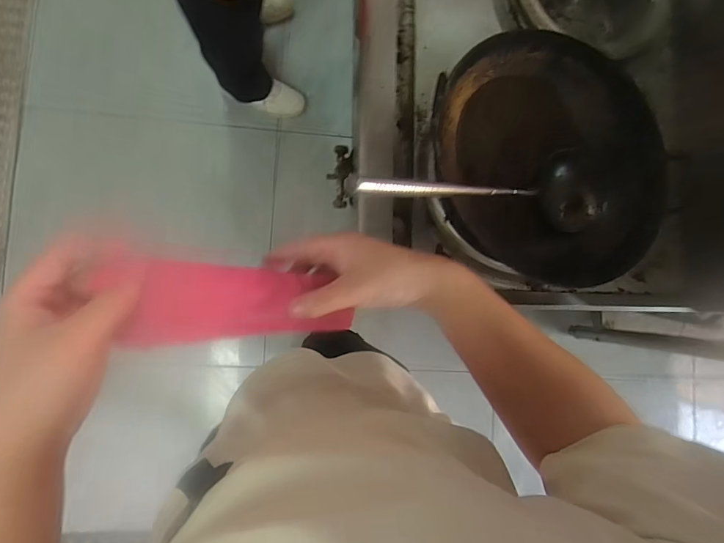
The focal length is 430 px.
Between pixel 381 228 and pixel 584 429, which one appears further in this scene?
pixel 381 228

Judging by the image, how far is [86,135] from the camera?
138.8 centimetres

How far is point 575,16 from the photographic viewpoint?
908mm

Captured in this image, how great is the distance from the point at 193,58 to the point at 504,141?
1158 millimetres

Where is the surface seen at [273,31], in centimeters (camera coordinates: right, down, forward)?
(-31.3, -85.4, 152.7)

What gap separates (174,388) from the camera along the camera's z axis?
4.335 feet

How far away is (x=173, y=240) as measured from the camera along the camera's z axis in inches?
59.11

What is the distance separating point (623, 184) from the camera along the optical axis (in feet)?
2.318

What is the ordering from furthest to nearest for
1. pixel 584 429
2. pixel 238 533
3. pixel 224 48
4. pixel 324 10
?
pixel 324 10, pixel 224 48, pixel 584 429, pixel 238 533

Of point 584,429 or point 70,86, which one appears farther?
point 70,86

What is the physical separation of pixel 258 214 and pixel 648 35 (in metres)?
1.182

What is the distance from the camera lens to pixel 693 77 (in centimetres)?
82.8

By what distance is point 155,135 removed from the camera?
1436mm

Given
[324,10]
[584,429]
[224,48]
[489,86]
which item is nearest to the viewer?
[584,429]

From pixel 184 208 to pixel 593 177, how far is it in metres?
1.274

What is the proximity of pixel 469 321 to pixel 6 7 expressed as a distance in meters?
1.882

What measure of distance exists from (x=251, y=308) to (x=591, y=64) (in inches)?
27.25

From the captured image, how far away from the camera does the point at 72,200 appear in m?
1.402

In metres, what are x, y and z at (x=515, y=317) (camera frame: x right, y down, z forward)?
(0.134, 0.041, 0.373)

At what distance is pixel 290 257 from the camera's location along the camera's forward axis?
409 mm

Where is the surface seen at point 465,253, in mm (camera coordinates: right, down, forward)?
(173, -29, 712)

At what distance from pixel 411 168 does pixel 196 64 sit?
1026 mm
